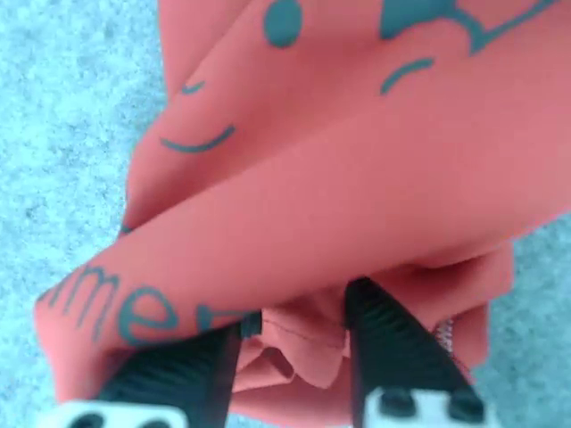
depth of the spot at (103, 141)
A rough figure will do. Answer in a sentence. Measured from the camera, the spot at (103, 141) is 16 centimeters away.
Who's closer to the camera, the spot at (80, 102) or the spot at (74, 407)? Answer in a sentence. Between the spot at (80, 102) and the spot at (74, 407), the lens is nearest to the spot at (74, 407).
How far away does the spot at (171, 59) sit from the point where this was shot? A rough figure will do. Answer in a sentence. From the look of it, the spot at (171, 59) is 14 centimeters from the camera.
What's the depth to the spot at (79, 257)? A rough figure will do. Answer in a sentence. Looking through the camera, the spot at (79, 257) is about 17 centimeters away.
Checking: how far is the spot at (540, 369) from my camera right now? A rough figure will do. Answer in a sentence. From the lens, the spot at (540, 369) is about 16 centimeters away.
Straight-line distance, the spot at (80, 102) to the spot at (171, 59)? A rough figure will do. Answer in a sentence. The distance of the spot at (80, 102) from the spot at (171, 59) is about 4 centimeters.
